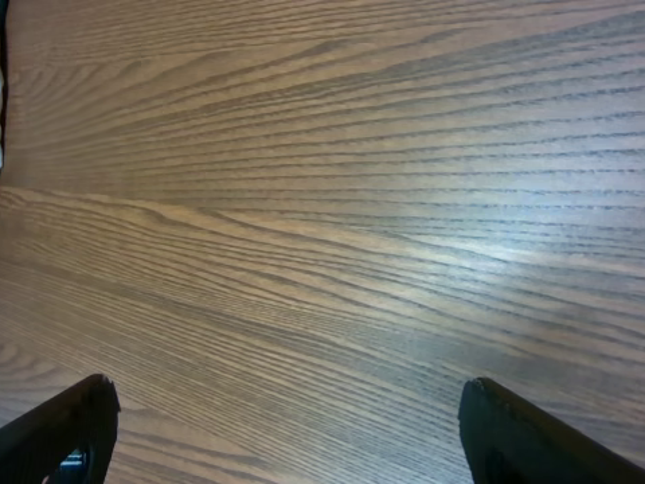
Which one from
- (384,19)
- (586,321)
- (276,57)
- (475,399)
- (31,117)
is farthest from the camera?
(31,117)

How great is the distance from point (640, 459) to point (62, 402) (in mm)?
247

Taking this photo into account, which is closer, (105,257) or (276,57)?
(276,57)

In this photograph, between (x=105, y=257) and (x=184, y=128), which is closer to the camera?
(x=184, y=128)

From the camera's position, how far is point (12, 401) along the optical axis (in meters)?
0.41

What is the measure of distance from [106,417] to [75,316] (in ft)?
1.13

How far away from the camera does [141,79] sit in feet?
1.17

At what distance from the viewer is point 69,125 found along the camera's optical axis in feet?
1.30

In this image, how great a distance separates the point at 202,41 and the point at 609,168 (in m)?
0.28

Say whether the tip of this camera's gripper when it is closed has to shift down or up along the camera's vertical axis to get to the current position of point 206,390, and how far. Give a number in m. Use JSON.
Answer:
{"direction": "down", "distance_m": 0.075}

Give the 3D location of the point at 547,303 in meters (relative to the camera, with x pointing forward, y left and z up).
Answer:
(0.230, -0.114, -0.031)

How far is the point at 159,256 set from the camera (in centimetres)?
34.1

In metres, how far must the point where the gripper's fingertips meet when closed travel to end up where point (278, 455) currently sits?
0.22

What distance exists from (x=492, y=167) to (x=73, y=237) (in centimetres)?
35.5

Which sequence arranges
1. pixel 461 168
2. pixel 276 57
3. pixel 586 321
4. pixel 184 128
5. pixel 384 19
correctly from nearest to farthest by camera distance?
pixel 586 321 → pixel 461 168 → pixel 384 19 → pixel 276 57 → pixel 184 128

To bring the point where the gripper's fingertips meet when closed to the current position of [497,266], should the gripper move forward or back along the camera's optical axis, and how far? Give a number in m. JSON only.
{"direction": "forward", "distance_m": 0.145}

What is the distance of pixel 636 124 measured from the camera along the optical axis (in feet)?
0.72

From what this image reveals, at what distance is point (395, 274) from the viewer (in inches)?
10.32

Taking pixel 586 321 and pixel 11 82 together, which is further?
pixel 11 82

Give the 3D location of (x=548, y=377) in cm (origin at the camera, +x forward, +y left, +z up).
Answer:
(22.8, -11.4, -6.8)

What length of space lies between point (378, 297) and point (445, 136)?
0.10m

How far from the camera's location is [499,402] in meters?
0.08

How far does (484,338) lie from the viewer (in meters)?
0.24

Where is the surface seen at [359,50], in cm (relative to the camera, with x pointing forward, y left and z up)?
(27.8, -2.3, 12.1)

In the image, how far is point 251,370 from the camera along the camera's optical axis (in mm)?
300

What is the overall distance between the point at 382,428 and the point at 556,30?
238mm

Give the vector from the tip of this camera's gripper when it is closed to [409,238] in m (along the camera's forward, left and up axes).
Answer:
(0.166, -0.058, 0.036)
